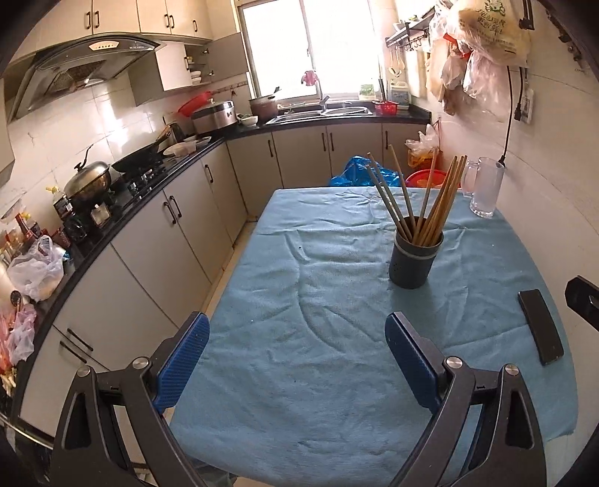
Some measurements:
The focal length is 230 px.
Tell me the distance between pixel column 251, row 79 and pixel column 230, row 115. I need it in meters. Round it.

~0.5 metres

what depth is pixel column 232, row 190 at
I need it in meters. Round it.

Approximately 1.6 metres.

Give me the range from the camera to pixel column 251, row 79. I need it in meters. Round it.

That's 1.6 metres.

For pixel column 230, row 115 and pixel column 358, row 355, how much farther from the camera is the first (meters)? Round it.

1.1 metres, approximately.

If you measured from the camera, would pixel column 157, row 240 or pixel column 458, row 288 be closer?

I'd say pixel column 458, row 288.

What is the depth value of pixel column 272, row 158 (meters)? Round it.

That's 1.5 metres.

